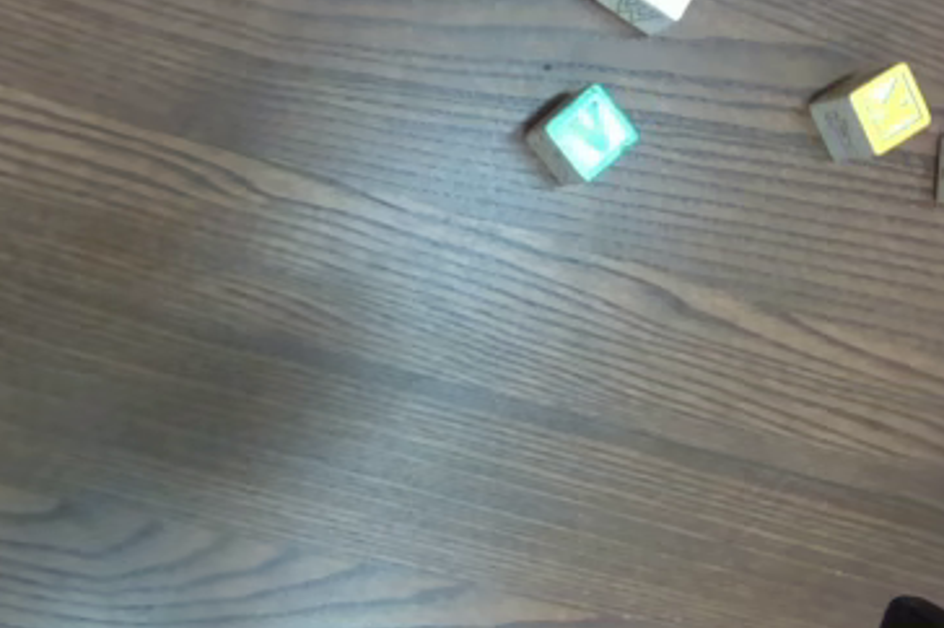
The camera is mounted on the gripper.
Check whether the yellow block measures more than 0.51 inches from side to side.
[A] No
[B] Yes
[B] Yes
How far into the scene is the yellow block, counting from the camera?
[A] 14 inches
[B] 3 inches
[C] 2 inches
[D] 7 inches
[A] 14 inches
